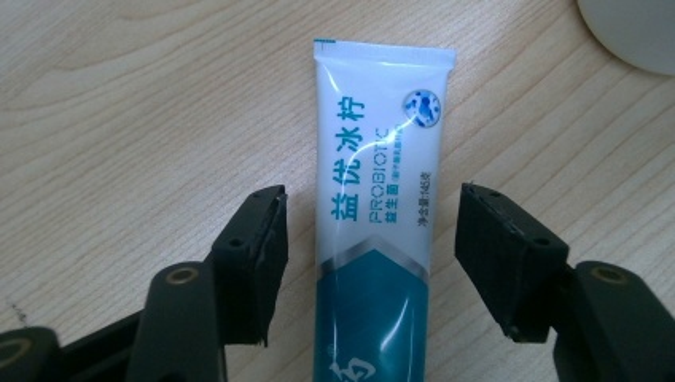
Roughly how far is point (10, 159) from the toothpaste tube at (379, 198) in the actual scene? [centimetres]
13.3
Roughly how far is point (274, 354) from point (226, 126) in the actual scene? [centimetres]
8.1
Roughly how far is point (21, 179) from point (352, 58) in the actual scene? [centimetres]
12.5
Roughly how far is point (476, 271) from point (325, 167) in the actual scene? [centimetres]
5.1
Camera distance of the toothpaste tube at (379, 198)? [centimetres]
10.4
